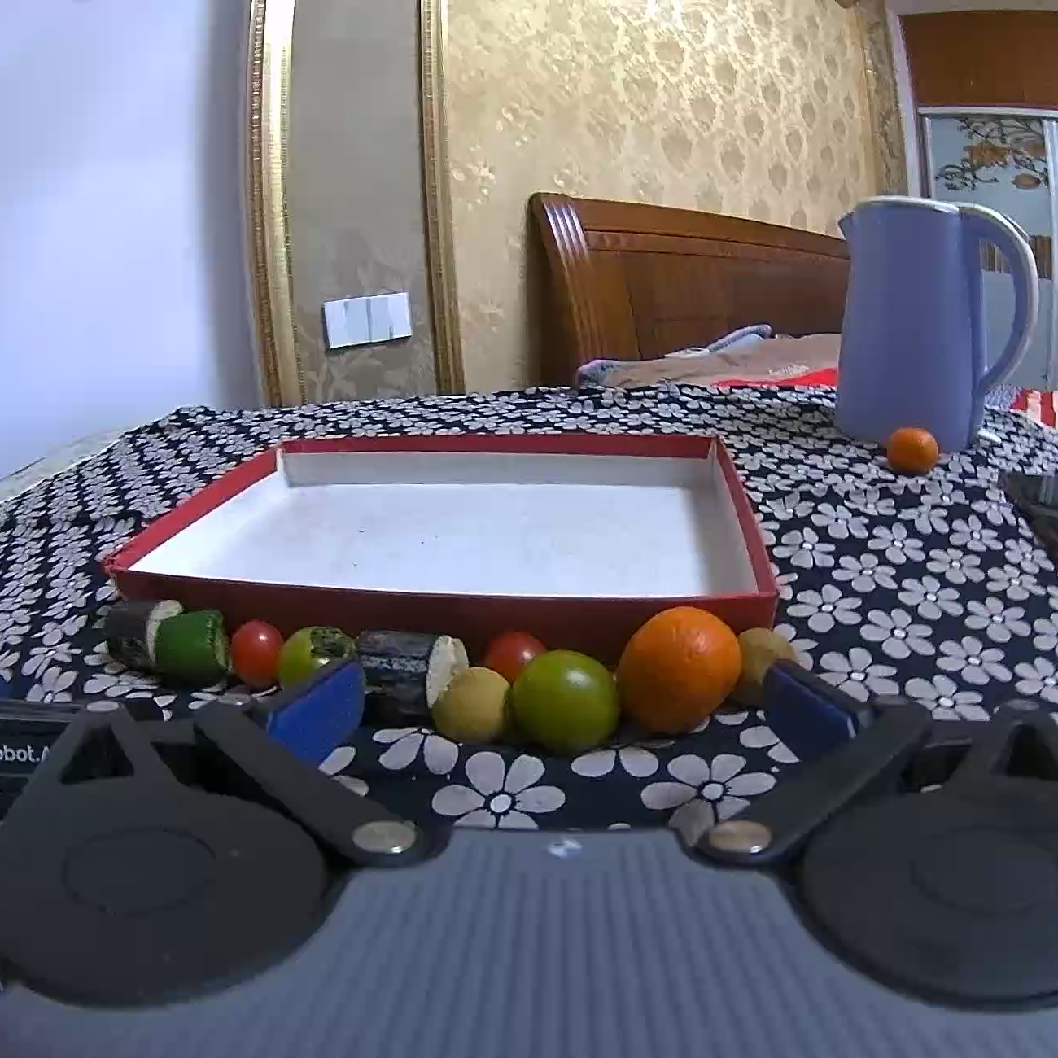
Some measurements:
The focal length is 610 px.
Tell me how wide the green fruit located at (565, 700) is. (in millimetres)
About 35 millimetres.
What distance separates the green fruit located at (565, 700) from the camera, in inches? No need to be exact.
About 7 inches.
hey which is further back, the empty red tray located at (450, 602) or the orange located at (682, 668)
The empty red tray.
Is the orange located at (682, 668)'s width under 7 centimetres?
Yes.
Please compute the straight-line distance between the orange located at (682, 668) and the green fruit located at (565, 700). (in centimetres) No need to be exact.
About 4 centimetres.
